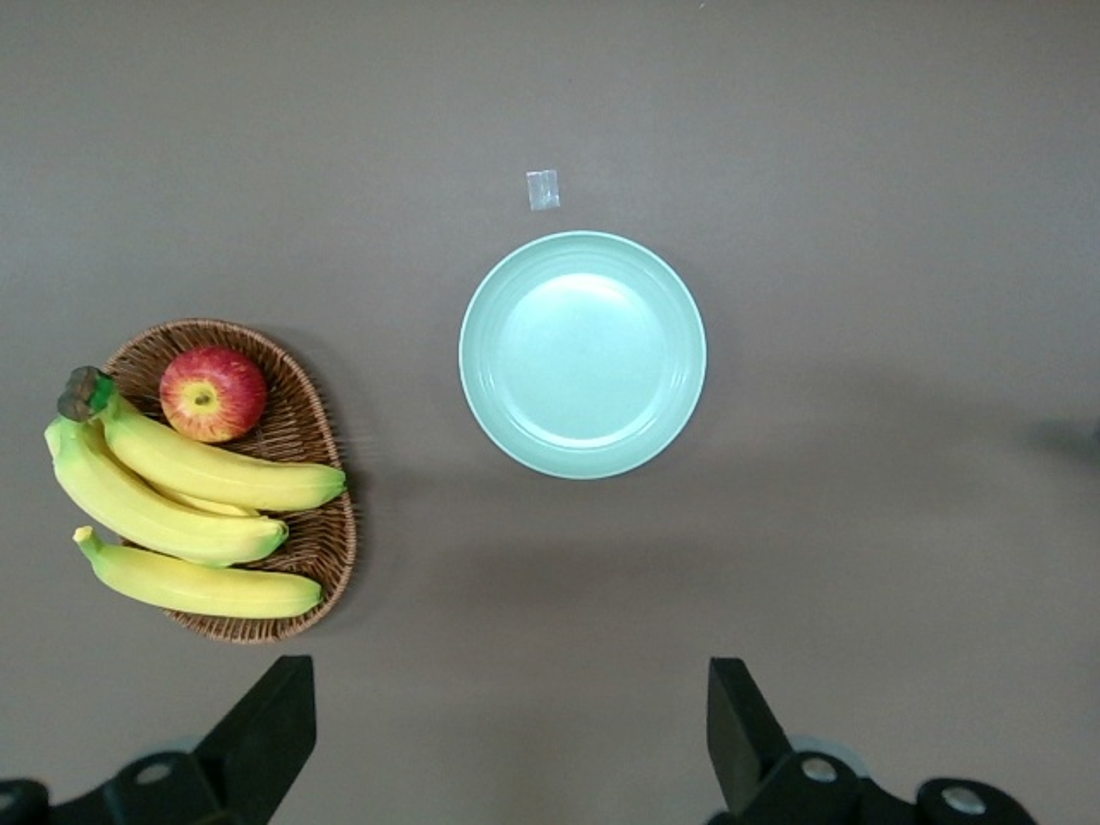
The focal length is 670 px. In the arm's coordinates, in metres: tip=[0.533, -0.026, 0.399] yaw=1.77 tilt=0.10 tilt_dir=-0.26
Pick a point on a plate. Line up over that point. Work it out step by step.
Plate: pixel (581, 344)
Going straight down, the gripper lands at: (563, 411)
Error right in the image ≈ 0.015 m
Error up in the image ≈ 0.055 m
Image right, in the arm's axes = (cos(yaw), sin(yaw)) = (cos(1.77), sin(1.77)) = (-0.198, 0.980)
Image up, in the arm's axes = (-sin(yaw), cos(yaw)) = (-0.980, -0.198)
Move = error right × image right + error up × image up = 0.015 × (-0.198, 0.980) + 0.055 × (-0.980, -0.198) = (-0.057, 0.004) m
Target = tip + move = (0.533, -0.026) + (-0.057, 0.004) = (0.476, -0.022) m
Distance to move = √((-0.057)² + 0.004²) = 0.057 m
Already lined up (within 0.02 m)? 0.057 ≥ 0.02, so no
